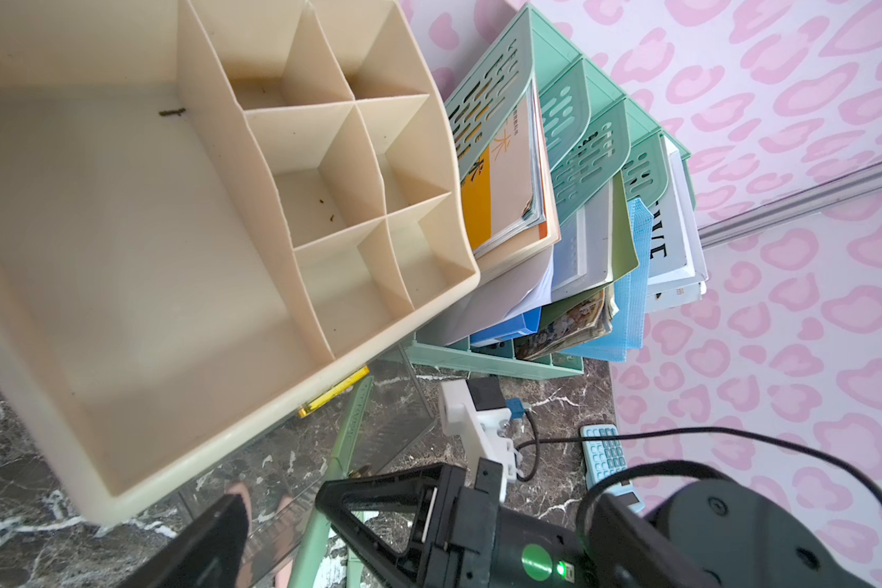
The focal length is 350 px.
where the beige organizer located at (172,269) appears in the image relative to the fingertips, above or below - Above
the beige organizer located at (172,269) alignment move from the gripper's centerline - Left: 0.11 m and up: 0.04 m
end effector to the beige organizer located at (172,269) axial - 0.08 m
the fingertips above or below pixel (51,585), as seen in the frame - Above
